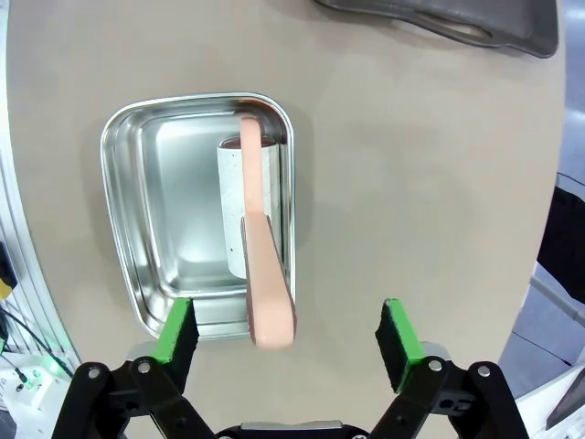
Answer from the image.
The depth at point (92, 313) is 11 inches.
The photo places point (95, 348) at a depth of 12 inches.
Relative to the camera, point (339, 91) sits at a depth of 10 inches.
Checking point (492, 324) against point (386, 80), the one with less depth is point (386, 80).
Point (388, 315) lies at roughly 5 inches from the camera.
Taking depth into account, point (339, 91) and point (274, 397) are 14 inches apart.
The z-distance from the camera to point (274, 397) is 15 inches.
